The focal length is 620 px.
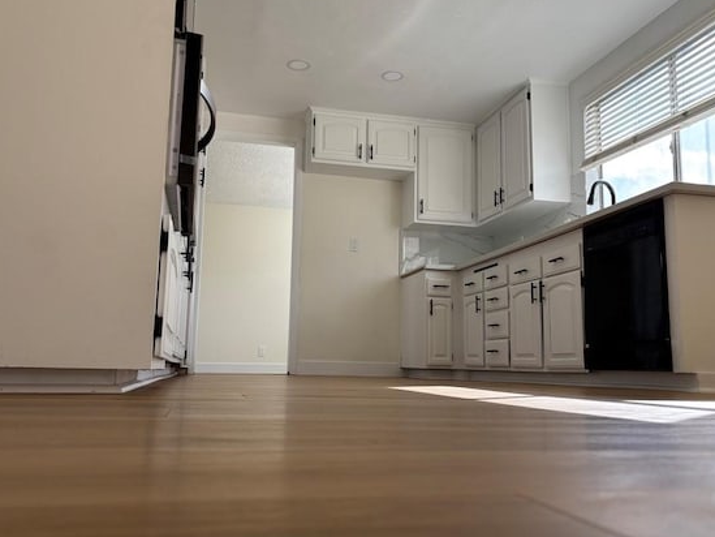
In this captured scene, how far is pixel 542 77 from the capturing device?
438 cm

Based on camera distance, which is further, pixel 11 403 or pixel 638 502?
pixel 11 403

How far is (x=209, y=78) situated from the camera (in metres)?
4.47

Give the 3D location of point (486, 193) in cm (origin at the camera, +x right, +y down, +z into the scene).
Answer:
(102, -59, 492)

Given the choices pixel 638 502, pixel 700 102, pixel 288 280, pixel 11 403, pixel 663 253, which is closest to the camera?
pixel 638 502

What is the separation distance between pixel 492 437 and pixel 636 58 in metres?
3.83

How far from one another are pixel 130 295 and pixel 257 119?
3.95 metres

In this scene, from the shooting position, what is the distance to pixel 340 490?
11.4 inches

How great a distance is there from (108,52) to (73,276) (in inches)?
20.8

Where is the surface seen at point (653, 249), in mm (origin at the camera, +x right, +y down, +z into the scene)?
(1226, -78, 2600)

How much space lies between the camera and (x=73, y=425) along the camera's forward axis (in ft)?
2.03

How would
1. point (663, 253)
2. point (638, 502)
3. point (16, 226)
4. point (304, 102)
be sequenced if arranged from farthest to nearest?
point (304, 102), point (663, 253), point (16, 226), point (638, 502)

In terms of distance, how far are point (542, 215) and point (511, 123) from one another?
2.37ft

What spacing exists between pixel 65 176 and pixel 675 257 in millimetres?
2195

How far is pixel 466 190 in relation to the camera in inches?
201

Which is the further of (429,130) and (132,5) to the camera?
(429,130)

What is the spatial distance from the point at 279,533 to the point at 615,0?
391cm

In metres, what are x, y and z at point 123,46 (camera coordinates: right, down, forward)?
(-0.55, -0.52, 1.44)

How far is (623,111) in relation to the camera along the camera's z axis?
3.91 m

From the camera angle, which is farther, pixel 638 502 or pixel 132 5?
pixel 132 5

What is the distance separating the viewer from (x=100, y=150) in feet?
4.57

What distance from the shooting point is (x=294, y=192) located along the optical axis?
5.08 m

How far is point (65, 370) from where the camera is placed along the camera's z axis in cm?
132
